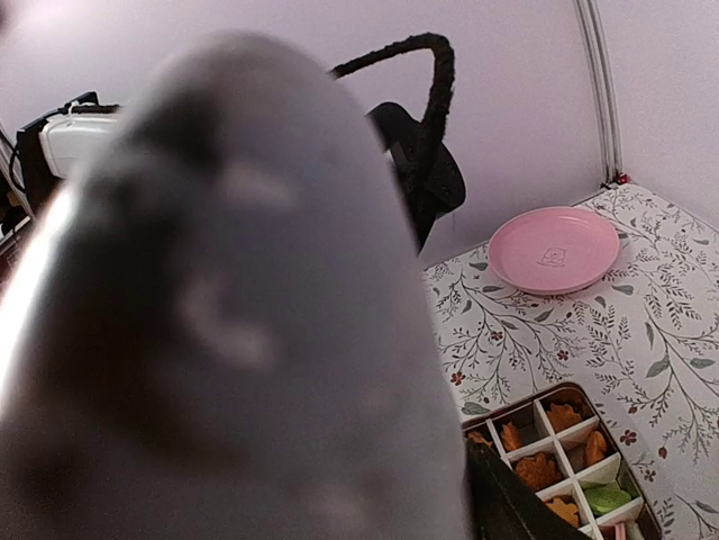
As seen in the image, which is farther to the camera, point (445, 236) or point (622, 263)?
point (445, 236)

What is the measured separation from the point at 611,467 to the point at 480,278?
34.9cm

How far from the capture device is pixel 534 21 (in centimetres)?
49.7

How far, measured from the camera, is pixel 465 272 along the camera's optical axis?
575mm

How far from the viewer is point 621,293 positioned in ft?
1.352

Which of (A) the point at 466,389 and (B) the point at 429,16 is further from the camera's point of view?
(B) the point at 429,16

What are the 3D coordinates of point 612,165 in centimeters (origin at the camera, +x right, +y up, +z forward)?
(49.7, 19.9, 62.5)

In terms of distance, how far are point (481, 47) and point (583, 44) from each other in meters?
0.208

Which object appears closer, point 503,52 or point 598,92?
point 503,52

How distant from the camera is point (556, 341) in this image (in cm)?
40.5

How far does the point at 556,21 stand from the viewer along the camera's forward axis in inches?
19.57

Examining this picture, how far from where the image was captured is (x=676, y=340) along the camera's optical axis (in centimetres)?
32.2

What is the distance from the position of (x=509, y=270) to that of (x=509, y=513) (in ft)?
1.661

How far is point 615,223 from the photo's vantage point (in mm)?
514

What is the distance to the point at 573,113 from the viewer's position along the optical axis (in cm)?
58.1

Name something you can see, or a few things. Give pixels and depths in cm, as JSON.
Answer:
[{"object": "pink plate", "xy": [553, 251], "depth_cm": 52.0}]

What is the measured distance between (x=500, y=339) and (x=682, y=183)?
419 mm

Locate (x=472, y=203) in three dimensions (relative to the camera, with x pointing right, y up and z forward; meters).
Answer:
(0.196, 0.112, 0.646)
